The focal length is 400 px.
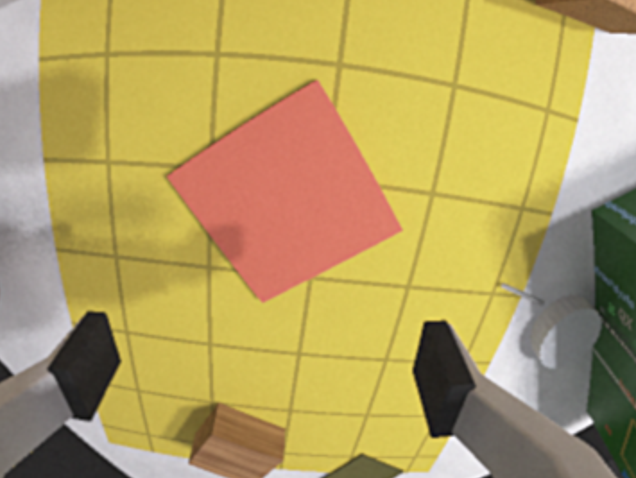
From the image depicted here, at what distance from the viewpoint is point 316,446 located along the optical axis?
0.922 ft

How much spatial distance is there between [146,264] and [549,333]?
0.810 feet

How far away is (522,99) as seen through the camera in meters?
0.175

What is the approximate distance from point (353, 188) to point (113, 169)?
121 millimetres

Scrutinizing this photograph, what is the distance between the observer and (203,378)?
0.246 m

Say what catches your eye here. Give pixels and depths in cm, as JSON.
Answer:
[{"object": "cap", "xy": [565, 332], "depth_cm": 22.1}, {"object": "block", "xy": [237, 446], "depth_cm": 23.6}, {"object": "tile", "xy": [287, 194], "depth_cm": 18.9}]

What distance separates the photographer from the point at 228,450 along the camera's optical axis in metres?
0.238

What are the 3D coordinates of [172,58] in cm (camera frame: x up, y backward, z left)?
(8.4, -16.3, 6.5)

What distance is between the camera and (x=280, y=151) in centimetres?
18.0

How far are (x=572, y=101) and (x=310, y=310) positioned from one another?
0.186 meters

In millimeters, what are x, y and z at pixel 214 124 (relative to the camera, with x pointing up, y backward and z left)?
(54, -177, 48)

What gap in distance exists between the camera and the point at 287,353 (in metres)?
0.238

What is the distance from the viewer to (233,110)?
17.5 centimetres

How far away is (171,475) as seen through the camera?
304 mm
